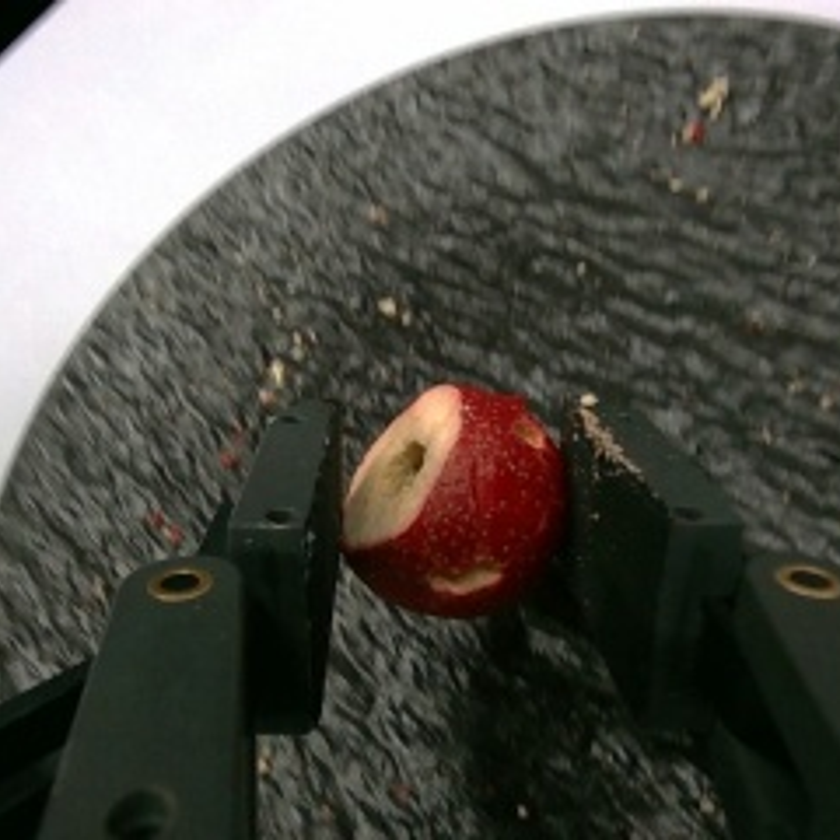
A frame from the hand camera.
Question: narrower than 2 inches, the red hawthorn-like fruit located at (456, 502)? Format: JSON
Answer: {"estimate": true}

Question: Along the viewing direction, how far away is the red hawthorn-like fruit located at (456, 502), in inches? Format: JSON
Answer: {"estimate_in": 3.5}

